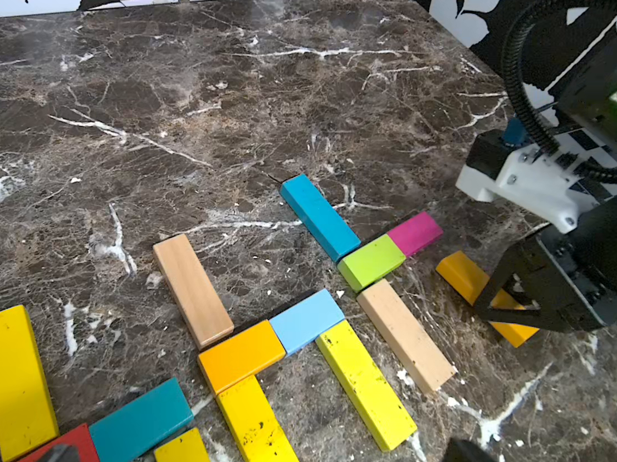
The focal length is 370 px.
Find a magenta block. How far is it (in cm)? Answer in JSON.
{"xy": [416, 233], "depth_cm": 37.4}
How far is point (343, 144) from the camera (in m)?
0.44
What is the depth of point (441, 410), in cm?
30.0
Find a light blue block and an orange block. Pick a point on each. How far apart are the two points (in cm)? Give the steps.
Light blue block: pixel (297, 326), depth ≈ 29.8 cm
Orange block: pixel (456, 267), depth ≈ 35.3 cm
Offset across the image ≈ 16.2 cm
Depth offset = 35.3 − 29.8 = 5.5 cm
Distance = √(offset across the image² + depth offset²) = √(16.2² + 5.5²) = 17.1 cm
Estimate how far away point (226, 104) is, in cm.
43.6
